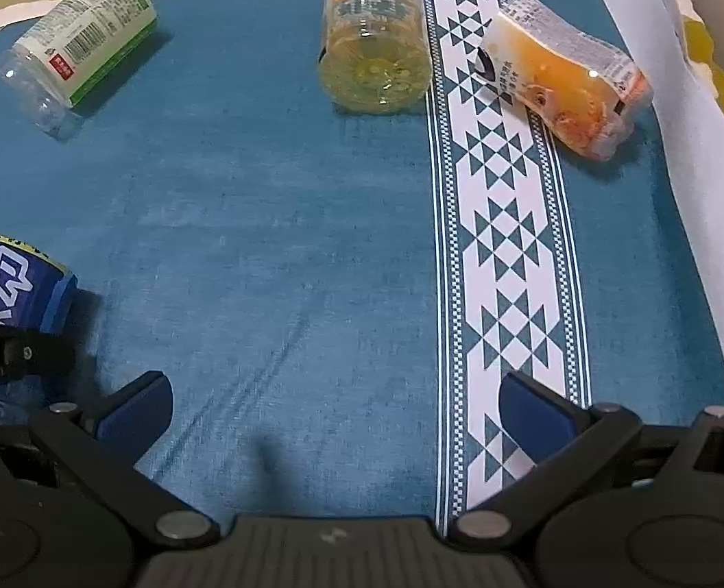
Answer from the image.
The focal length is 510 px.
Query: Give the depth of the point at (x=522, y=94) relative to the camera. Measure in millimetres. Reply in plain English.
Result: I'd say 240 millimeters.
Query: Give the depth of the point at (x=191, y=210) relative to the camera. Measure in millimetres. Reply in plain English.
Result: I'd say 252 millimeters.
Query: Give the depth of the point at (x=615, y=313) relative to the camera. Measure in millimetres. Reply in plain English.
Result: I'd say 222 millimeters.
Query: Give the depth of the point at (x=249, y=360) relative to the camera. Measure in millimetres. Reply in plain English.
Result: I'd say 224 millimeters.
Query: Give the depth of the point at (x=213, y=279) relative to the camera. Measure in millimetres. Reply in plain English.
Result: I'd say 238 millimeters.
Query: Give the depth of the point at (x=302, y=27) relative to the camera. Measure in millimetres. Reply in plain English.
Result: I'd say 296 millimeters.
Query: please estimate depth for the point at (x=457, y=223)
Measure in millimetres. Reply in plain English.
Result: Maybe 243 millimeters.
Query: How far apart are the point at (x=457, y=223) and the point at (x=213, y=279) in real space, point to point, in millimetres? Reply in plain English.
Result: About 121 millimeters, straight-line.
